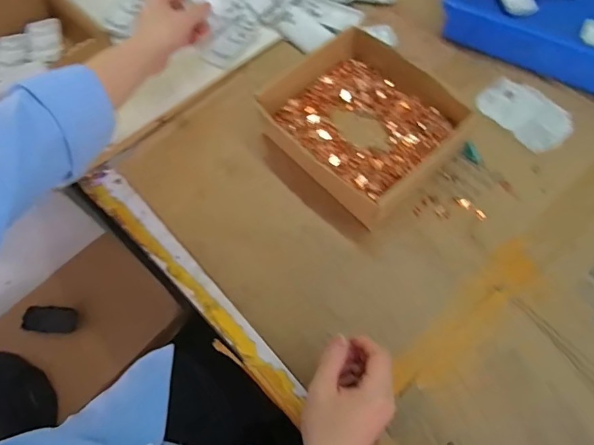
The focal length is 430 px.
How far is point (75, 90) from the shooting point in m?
0.418

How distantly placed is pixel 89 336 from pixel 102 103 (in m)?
0.601

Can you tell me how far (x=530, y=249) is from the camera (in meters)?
0.484

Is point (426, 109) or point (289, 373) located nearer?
point (289, 373)

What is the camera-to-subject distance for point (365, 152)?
1.765ft

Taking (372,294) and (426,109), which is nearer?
(372,294)

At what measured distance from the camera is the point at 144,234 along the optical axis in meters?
0.538

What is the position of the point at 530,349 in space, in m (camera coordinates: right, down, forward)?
(0.238, 0.130, 0.439)

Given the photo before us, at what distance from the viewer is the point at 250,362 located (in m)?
0.465

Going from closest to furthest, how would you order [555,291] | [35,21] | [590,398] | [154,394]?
1. [590,398]
2. [555,291]
3. [154,394]
4. [35,21]

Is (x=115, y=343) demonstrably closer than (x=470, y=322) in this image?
No

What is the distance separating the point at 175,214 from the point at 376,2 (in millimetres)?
444

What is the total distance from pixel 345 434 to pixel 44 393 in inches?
28.21

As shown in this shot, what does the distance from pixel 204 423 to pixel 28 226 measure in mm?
524

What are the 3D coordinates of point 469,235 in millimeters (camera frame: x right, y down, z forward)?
(200, 15, 500)

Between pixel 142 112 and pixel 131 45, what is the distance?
127 millimetres

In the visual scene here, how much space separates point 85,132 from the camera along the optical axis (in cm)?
42.8

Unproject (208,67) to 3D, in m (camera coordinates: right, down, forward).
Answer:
(-0.127, -0.221, 0.612)

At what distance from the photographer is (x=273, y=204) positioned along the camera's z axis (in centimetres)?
54.2

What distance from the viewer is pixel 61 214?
845mm

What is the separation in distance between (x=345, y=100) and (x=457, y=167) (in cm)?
17.1

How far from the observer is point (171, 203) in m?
0.555

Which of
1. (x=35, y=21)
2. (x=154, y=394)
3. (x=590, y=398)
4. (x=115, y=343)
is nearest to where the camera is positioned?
(x=590, y=398)
